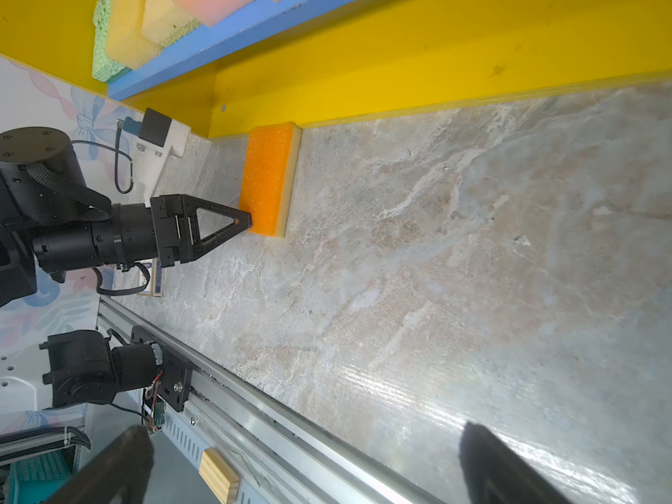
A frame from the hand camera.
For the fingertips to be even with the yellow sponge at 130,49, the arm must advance 26.7 cm.
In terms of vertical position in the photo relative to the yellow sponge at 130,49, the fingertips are further down.
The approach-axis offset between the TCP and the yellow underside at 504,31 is 20.4 cm.
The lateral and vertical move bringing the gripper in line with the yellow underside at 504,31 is 14.0 cm to the right and 11.6 cm up.
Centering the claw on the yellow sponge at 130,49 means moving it 14.6 cm to the left and 10.9 cm up.
